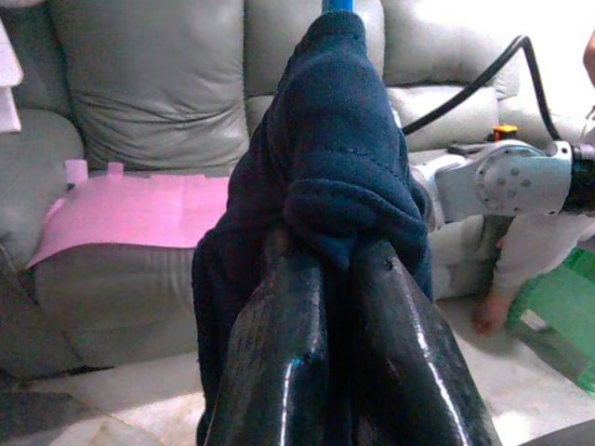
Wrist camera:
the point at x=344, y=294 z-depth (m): 0.072
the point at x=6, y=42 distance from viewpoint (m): 0.792
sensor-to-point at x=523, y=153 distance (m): 0.279
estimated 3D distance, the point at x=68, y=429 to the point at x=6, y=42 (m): 0.865
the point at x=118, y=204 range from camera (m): 0.873
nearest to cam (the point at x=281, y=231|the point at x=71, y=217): point at x=281, y=231
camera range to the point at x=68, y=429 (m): 0.851
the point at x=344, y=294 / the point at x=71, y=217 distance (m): 0.887
